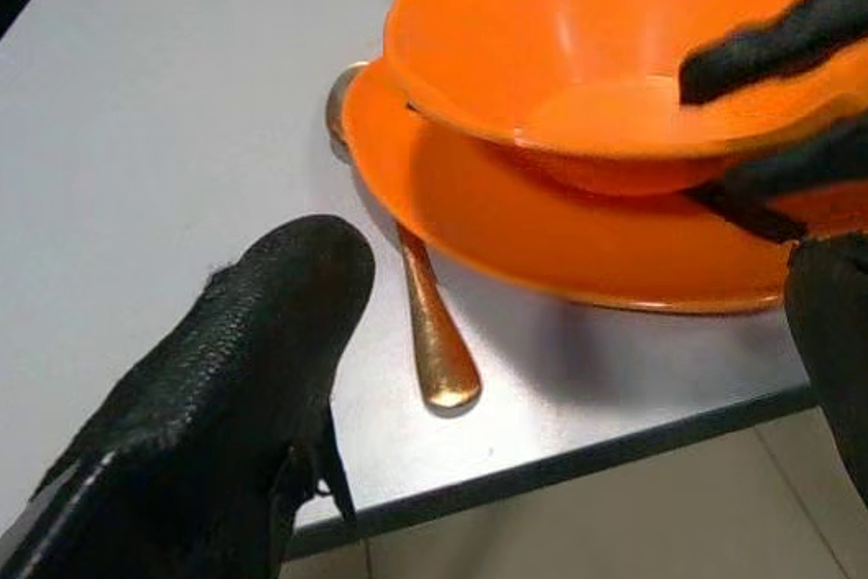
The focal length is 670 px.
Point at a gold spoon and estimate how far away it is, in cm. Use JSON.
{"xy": [424, 313], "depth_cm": 22.4}
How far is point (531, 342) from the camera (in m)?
0.216
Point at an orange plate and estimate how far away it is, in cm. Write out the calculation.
Pixel: (531, 214)
Edge pixels: (344, 129), (751, 309)
Size in the image = √((751 - 344)² + (309 - 129)²) = 445 px
Actual size ≈ 16.2 cm
Depth = focal length · actual size / size in the image = 670 · 16.2 / 445 = 24.4 cm
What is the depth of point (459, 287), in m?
0.234
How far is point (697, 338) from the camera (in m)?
0.212
